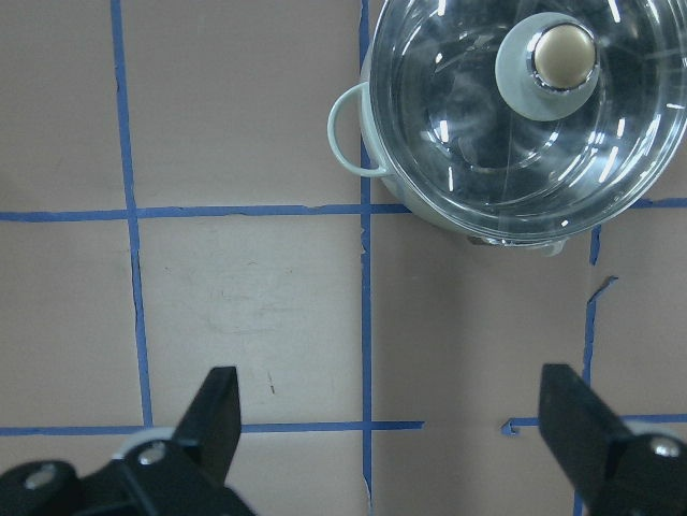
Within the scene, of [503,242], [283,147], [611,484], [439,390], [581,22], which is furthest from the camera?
[439,390]

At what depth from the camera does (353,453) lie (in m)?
0.555

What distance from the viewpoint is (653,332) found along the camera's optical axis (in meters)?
0.538

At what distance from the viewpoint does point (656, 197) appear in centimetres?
51.6

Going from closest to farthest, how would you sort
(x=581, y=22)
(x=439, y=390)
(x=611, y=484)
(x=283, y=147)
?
1. (x=611, y=484)
2. (x=581, y=22)
3. (x=283, y=147)
4. (x=439, y=390)

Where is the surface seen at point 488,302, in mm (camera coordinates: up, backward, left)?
(-49, -530, -144)

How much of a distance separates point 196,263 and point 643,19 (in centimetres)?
44.8

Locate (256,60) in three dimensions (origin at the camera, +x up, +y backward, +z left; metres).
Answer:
(0.191, -0.492, 0.094)

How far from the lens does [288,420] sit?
549mm

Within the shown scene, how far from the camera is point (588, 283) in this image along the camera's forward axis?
52.8 cm

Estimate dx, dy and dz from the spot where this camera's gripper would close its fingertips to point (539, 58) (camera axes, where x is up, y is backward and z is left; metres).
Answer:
(0.160, -0.148, -0.103)

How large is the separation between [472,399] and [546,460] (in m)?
0.113

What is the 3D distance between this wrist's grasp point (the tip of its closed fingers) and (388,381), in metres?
0.396

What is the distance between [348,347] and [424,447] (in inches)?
5.62

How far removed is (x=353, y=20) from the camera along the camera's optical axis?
1.597ft

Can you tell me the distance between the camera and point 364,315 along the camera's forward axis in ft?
1.744

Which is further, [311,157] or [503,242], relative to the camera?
[311,157]

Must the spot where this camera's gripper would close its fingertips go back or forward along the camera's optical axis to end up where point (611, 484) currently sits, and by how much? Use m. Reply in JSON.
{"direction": "back", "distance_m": 0.074}

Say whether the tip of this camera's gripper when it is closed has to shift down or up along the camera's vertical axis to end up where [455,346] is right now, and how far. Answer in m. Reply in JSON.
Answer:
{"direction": "down", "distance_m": 0.058}

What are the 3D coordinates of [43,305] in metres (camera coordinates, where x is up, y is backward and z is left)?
(-0.052, -0.526, 0.324)

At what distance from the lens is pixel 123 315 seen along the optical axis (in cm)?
52.8

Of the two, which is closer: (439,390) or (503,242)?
(503,242)

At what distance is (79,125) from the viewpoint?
49.9cm

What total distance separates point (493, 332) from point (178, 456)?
1.557ft

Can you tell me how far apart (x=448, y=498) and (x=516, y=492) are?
0.078 m

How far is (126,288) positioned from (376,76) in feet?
1.120

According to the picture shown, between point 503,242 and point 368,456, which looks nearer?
point 503,242
